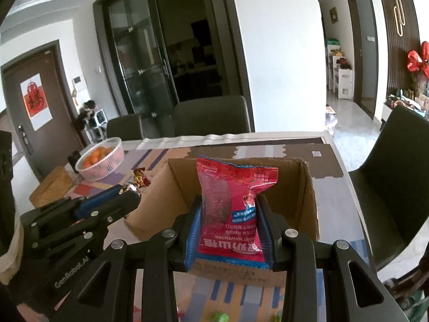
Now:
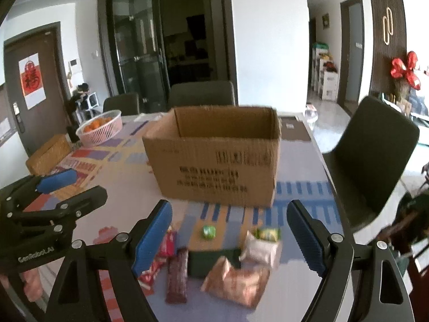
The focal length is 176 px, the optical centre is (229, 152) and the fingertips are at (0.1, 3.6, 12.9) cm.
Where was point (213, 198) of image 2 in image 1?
[226, 274]
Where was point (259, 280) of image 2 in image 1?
out of view
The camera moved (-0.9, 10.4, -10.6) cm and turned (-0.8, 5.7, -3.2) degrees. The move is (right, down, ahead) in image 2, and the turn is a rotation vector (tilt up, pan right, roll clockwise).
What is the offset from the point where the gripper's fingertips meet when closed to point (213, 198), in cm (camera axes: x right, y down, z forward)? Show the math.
Same point in image 1: (226, 274)
Lens distortion: too large to triangulate
Estimated depth ≈ 32.8 cm
Right of the camera ≈ -3.1 cm
Down from the camera ≈ 8.7 cm
From the fingertips = (right, down, depth) - fingertips = (-3.1, 8.7, 32.8) - (0.1, 3.6, 12.9) = (-3.2, 5.1, 19.9) cm
Would closing now pinch that exact spot? no
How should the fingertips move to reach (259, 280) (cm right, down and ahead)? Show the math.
Same point in image 1: out of view, so can't triangulate
Estimated depth ≈ 18.4 cm
Right of the camera ≈ 3.9 cm
Down from the camera ≈ 16.8 cm
From the fingertips = (right, down, depth) - fingertips = (3.9, 16.8, 18.4) - (0.1, 3.6, 12.9) = (3.8, 13.2, 5.5) cm
Would closing now pinch that exact spot? no
